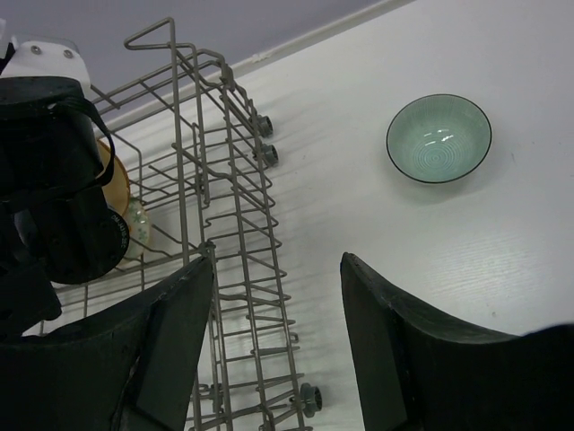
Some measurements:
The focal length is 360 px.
Question: Which one is closer to the lens, the point at column 42, row 195 or the point at column 526, row 67, in this image?
Answer: the point at column 42, row 195

Question: what is distance of the point at column 242, row 311 to the camera
Measure in mm.
Answer: about 469 millimetres

Question: Does the point at column 41, row 136 sit beyond the 100 millimetres mark from the camera? (Y/N)
Answer: Y

Question: Distance between the point at column 455, row 71 and the point at column 41, row 136 please
Measure in mm.
Answer: about 484 millimetres

Question: quick q: the point at column 230, row 60 under 1000 millimetres from the cam? (Y/N)
Answer: Y

